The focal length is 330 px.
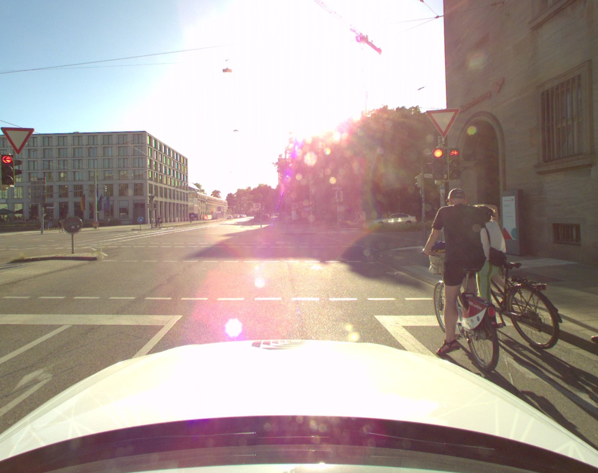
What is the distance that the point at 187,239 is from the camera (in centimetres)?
2114

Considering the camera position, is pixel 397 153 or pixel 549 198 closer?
pixel 549 198

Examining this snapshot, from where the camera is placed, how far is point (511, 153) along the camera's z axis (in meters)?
11.0

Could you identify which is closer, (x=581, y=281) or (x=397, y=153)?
(x=581, y=281)

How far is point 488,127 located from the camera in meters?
14.1

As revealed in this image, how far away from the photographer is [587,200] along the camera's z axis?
851cm

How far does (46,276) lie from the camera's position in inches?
323

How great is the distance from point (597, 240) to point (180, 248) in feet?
47.2

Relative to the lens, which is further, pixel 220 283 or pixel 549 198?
pixel 549 198

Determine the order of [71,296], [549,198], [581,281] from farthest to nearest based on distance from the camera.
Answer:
[549,198], [581,281], [71,296]

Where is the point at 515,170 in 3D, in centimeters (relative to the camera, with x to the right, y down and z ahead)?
(668, -205, 1084)

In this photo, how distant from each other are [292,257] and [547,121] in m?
8.62

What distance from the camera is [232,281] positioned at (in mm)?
7905

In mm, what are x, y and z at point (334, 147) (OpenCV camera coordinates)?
(4610, -12087, 45559)

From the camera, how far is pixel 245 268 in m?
9.99

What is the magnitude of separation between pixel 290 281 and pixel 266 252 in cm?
609

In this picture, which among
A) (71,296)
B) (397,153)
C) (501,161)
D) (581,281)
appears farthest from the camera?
(397,153)

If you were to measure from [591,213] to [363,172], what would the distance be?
33894 mm

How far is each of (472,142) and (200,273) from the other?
38.4 feet

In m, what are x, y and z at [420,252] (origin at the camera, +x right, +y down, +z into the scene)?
(1.53, 0.19, 4.45)

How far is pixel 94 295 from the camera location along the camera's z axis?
251 inches

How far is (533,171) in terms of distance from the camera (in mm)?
10183

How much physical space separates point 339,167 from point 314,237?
76.3ft
